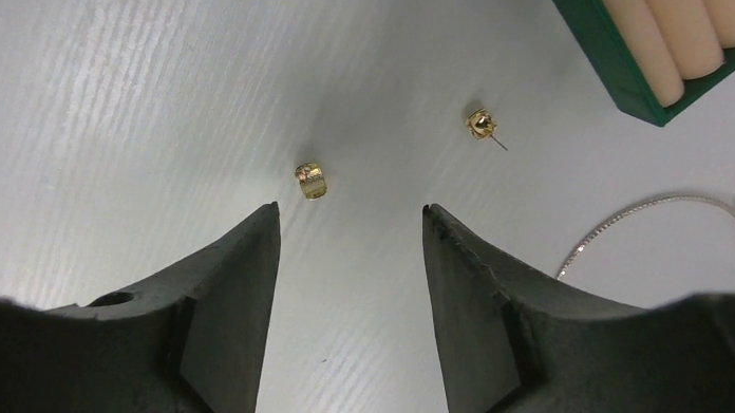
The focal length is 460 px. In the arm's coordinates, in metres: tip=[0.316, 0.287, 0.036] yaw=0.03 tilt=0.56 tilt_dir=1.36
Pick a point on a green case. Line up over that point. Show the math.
Green case: pixel (576, 6)
Where the gripper would land: (340, 183)
Gap right in the picture ≈ 0.075 m
Gap up in the picture ≈ 0.064 m
Picture right, in the arm's axes = (cos(yaw), sin(yaw)) = (cos(0.03), sin(0.03)) = (1.000, 0.030)
Picture up, in the arm's axes = (-sin(yaw), cos(yaw)) = (-0.030, 1.000)
Move = gap right × picture right + gap up × picture up = 0.075 × (1.000, 0.030) + 0.064 × (-0.030, 1.000) = (0.073, 0.066) m
Goal = tip + move = (0.316, 0.287) + (0.073, 0.066) = (0.389, 0.353) m
Length of the move = √(0.073² + 0.066²) = 0.098 m
Lined up before the move (within 0.02 m)? 0.098 ≥ 0.02, so no
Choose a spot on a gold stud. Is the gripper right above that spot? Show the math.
Gold stud: pixel (308, 174)
Where the gripper would land: (340, 183)
Gap right in the picture ≈ -0.012 m
Gap up in the picture ≈ 0.004 m
Picture right, in the arm's axes = (cos(yaw), sin(yaw)) = (cos(0.03), sin(0.03)) = (1.000, 0.030)
Picture up, in the arm's axes = (-sin(yaw), cos(yaw)) = (-0.030, 1.000)
Move = gap right × picture right + gap up × picture up = -0.012 × (1.000, 0.030) + 0.004 × (-0.030, 1.000) = (-0.012, 0.004) m
Goal = tip + move = (0.316, 0.287) + (-0.012, 0.004) = (0.304, 0.291) m
Length of the move = √((-0.012)² + 0.004²) = 0.013 m
Lined up (within 0.02 m)? 0.013 < 0.02, so yes
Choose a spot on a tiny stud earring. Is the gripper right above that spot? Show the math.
Tiny stud earring: pixel (479, 123)
Where the gripper would land: (340, 183)
Gap right in the picture ≈ 0.051 m
Gap up in the picture ≈ 0.022 m
Picture right, in the arm's axes = (cos(yaw), sin(yaw)) = (cos(0.03), sin(0.03)) = (1.000, 0.030)
Picture up, in the arm's axes = (-sin(yaw), cos(yaw)) = (-0.030, 1.000)
Move = gap right × picture right + gap up × picture up = 0.051 × (1.000, 0.030) + 0.022 × (-0.030, 1.000) = (0.050, 0.024) m
Goal = tip + move = (0.316, 0.287) + (0.050, 0.024) = (0.366, 0.311) m
Length of the move = √(0.050² + 0.024²) = 0.055 m
Lined up (within 0.02 m)? 0.055 ≥ 0.02, so no
